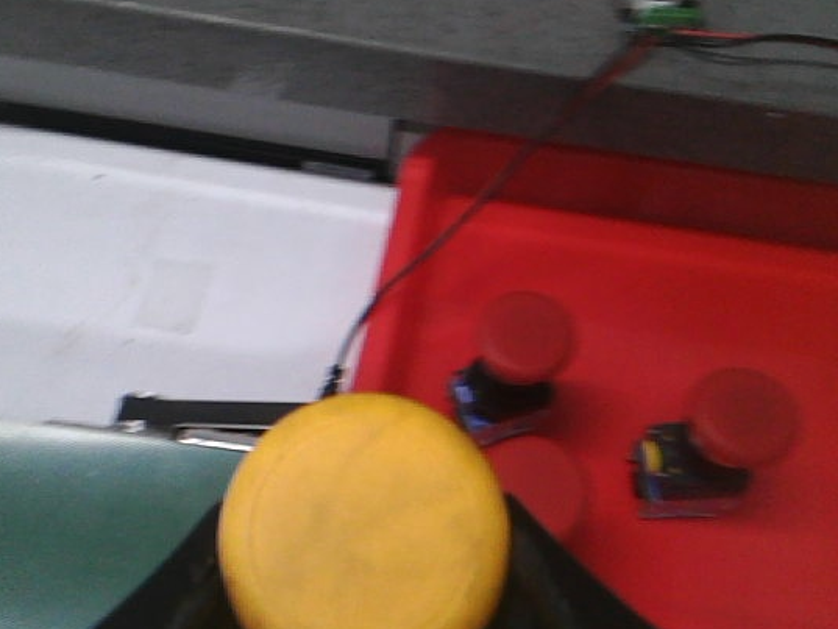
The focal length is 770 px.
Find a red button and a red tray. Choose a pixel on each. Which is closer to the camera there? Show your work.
Red button: pixel (743, 414), depth ≈ 26.9 cm
Red tray: pixel (673, 300), depth ≈ 38.1 cm
Comparison: 26.9 < 38.1
Answer: red button
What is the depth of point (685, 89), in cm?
32.4
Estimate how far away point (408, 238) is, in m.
0.363
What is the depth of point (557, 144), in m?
0.371
